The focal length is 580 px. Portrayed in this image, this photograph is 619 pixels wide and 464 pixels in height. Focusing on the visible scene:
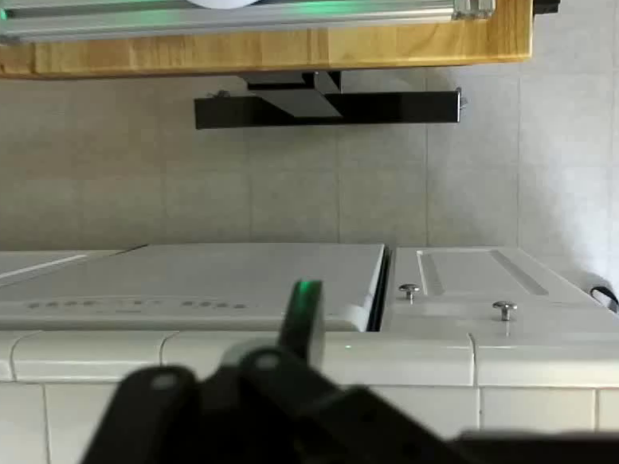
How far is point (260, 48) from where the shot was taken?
593mm

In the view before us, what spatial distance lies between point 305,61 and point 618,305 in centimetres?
119.5

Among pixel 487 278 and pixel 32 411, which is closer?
pixel 32 411

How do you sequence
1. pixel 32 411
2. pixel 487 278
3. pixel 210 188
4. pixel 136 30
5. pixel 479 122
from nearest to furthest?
pixel 136 30 < pixel 32 411 < pixel 487 278 < pixel 479 122 < pixel 210 188

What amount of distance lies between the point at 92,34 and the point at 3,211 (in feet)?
4.187

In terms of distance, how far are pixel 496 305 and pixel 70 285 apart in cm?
63.2

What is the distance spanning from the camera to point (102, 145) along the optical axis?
5.343 ft

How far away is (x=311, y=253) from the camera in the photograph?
1.226m

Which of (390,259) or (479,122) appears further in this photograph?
(479,122)

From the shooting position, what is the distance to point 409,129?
58.41 inches

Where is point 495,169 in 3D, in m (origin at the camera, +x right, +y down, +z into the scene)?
(0.476, -0.162, 1.458)

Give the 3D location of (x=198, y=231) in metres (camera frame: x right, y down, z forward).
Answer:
(-0.293, -0.002, 1.612)

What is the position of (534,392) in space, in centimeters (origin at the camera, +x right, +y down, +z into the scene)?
(22.2, 15.9, 55.3)

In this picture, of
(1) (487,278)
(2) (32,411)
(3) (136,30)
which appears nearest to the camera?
(3) (136,30)

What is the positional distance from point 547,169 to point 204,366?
1.132m

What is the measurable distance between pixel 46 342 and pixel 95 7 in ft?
1.118

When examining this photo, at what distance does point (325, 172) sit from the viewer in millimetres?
1534

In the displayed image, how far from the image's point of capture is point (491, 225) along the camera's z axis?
1478 mm

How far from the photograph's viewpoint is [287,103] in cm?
104.3

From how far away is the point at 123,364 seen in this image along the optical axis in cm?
61.9

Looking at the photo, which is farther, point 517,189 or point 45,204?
point 45,204

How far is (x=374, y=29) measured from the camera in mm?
569

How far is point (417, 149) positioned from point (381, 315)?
85.4 centimetres
